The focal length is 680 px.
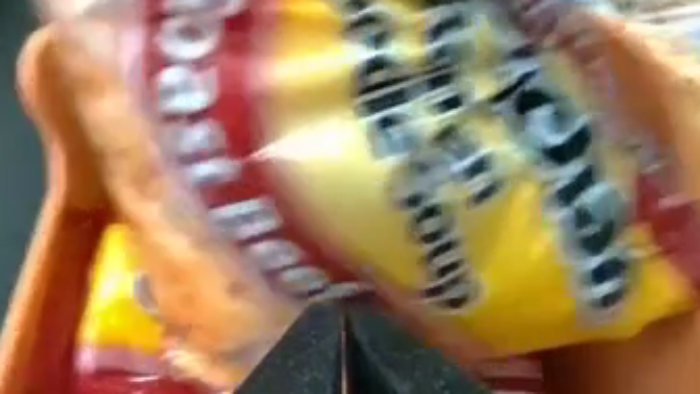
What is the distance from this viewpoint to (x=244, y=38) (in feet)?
0.328

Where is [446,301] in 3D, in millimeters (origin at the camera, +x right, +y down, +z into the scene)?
(15, 17, 110)

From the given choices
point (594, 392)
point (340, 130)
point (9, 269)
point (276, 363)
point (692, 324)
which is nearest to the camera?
point (276, 363)

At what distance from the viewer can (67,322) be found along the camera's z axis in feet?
0.513

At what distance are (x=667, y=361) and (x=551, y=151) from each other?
0.163ft

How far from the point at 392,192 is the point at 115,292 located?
0.083 meters

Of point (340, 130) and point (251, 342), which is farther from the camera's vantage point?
point (251, 342)

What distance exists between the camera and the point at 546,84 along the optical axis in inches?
4.26

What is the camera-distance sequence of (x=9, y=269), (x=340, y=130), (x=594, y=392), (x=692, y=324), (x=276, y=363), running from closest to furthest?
(x=276, y=363)
(x=340, y=130)
(x=692, y=324)
(x=594, y=392)
(x=9, y=269)

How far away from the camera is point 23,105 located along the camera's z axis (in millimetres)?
244

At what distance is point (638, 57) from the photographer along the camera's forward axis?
0.652 feet

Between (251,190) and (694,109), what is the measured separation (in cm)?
13.9

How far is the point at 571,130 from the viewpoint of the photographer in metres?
0.109

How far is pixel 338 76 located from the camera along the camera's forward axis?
0.100 m

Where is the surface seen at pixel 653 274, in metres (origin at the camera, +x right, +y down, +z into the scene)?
(0.049, 0.013, 0.116)

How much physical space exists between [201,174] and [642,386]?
9.2 cm

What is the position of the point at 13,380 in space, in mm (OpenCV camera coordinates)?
(-75, 41, 142)

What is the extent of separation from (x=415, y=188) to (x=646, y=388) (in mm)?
66

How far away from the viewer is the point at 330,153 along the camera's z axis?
101 mm

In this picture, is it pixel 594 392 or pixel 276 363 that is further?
pixel 594 392

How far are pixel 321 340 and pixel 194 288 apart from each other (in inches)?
1.65

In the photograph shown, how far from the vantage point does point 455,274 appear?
0.109 meters
